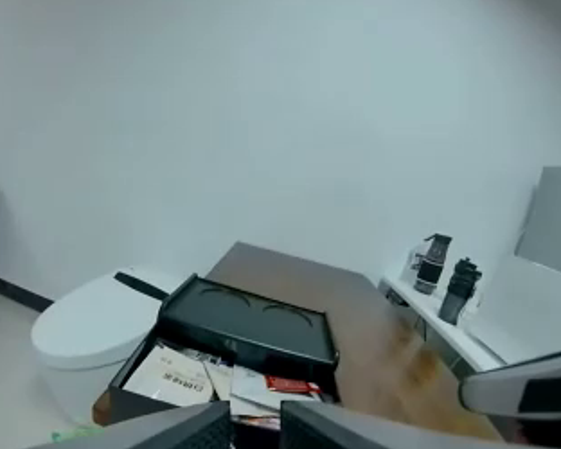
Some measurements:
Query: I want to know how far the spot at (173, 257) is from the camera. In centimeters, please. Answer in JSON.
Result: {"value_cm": 117.7}
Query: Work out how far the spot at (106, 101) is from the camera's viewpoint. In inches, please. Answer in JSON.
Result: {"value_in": 43.4}
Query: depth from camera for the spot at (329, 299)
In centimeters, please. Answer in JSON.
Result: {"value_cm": 75.0}
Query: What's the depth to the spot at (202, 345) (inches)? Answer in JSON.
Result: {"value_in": 12.1}
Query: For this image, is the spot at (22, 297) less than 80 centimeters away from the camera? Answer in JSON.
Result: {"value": false}
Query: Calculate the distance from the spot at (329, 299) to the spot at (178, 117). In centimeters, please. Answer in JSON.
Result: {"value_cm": 96.1}
